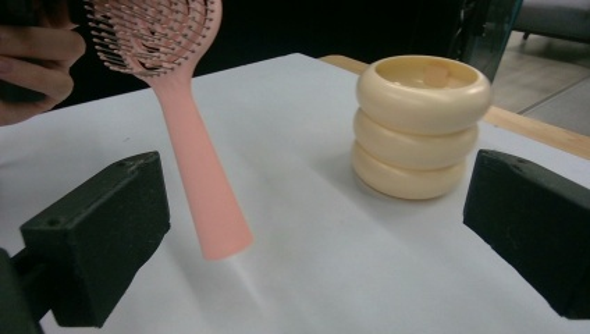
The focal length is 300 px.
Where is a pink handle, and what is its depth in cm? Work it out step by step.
Position in the image: (224, 233)
Edge pixels: (180, 85), (230, 254)
Apparent size = sqrt((230 - 180)^2 + (254 - 85)^2) = 176 px
Physical size ≈ 9.9 cm
Depth = focal length * physical size / apparent size = 300 * 9.9 / 176 = 16.9 cm
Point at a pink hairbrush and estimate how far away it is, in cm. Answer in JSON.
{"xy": [155, 34], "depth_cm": 16.4}
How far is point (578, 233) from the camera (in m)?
0.062
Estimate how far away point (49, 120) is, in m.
0.409
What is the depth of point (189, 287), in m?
0.203
